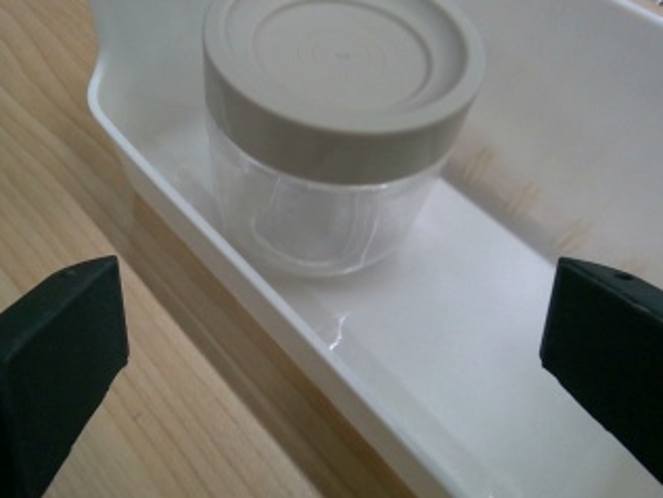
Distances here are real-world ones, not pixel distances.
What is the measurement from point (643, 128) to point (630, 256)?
5.1 cm

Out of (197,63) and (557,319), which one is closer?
(557,319)

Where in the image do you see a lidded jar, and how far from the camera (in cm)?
(341, 124), 10.7 cm

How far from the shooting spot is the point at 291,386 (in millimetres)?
163

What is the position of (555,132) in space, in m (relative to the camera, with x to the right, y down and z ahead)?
(0.089, -0.046, 0.189)

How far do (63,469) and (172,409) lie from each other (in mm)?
37

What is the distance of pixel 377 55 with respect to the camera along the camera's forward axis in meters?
0.132

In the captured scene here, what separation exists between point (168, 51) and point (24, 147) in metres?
0.087

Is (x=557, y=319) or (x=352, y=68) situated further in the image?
(x=352, y=68)

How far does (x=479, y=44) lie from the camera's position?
0.129 meters

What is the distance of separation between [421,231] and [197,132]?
4.54 inches

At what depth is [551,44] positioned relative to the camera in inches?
6.94

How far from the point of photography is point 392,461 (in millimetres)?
137

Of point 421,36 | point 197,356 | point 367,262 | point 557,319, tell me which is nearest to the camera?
point 557,319

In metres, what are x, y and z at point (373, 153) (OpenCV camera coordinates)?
(0.010, -0.023, 0.112)

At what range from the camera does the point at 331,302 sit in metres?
0.180

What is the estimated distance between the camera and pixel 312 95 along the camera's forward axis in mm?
119

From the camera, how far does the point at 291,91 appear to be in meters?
0.119
